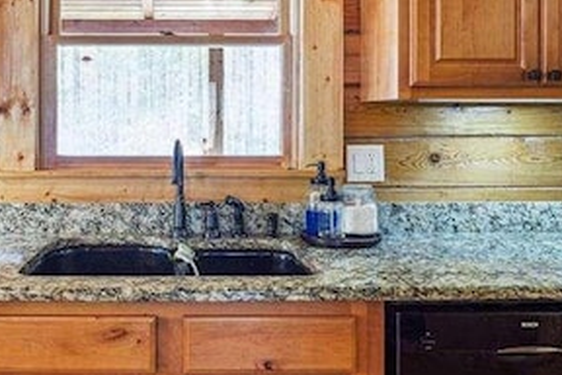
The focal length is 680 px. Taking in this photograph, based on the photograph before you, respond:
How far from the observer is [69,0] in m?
2.18

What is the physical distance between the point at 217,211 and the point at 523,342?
3.06ft

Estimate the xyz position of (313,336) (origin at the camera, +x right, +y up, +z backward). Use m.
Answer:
(0.07, -0.34, -1.64)

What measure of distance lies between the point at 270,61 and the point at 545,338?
1169mm

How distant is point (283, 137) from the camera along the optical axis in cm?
231

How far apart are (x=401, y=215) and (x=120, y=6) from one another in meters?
1.16

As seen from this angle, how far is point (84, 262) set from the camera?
6.73 ft

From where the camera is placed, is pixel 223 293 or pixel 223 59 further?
pixel 223 59

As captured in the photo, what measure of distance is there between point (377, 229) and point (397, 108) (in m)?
0.47

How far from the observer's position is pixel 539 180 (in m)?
2.44

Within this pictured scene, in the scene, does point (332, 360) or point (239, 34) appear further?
point (239, 34)

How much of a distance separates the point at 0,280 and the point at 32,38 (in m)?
0.88

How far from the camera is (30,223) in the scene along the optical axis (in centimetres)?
212

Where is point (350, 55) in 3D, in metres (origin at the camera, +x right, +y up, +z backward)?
(0.22, 0.44, -2.29)

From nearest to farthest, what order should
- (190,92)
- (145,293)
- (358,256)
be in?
(145,293)
(358,256)
(190,92)

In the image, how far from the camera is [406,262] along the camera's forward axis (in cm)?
187

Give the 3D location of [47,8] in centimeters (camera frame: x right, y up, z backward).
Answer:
(-77, 59, -212)

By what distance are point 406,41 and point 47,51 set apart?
1125 millimetres

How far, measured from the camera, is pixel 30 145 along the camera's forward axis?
2.10 meters

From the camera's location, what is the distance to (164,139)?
7.46 feet

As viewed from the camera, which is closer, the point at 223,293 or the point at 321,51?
the point at 223,293

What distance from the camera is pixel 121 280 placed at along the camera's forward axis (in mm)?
1584

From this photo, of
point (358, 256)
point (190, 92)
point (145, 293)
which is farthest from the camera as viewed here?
point (190, 92)
